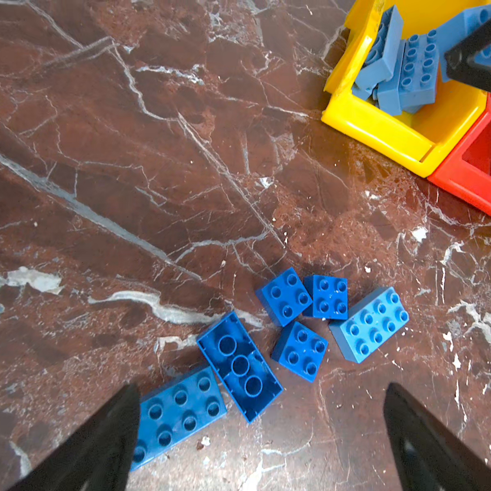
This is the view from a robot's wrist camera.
> Suppose the light blue lego at (378, 314) moved straight down the image without any sideways drift. Would it end up in the left half of the frame?
1. yes
2. no
2
> Suppose you trimmed away the right half of the picture. Would most of the light blue lego at (378, 314) remain?
1. no
2. yes
1
